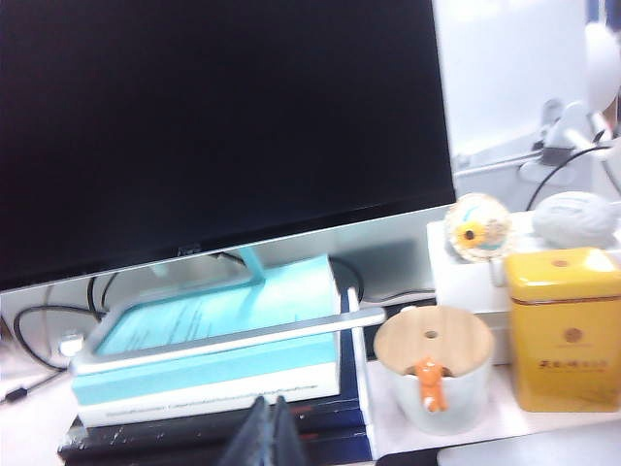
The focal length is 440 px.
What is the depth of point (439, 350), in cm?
37.7
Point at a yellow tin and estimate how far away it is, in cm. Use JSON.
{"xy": [565, 325], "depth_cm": 36.0}
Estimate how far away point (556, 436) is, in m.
0.343
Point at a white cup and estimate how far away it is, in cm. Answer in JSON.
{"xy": [434, 382], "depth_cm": 34.3}
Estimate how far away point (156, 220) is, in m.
0.422
